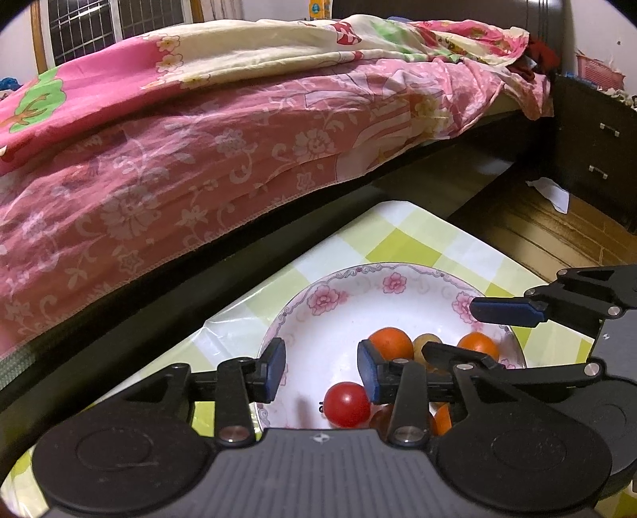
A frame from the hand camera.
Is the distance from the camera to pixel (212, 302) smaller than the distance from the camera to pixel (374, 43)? Yes.
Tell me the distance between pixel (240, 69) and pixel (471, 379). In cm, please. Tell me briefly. Roughly 26.5cm in a straight line.
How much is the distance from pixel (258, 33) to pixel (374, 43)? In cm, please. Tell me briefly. ~18.0cm
